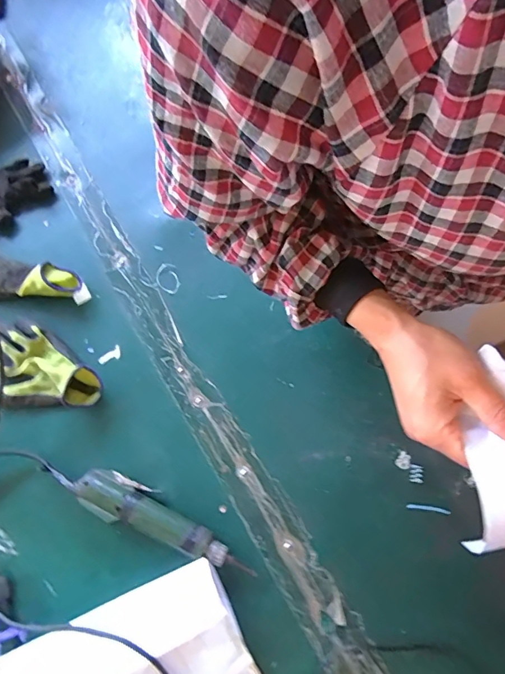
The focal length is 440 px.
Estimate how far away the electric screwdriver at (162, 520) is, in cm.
56.8
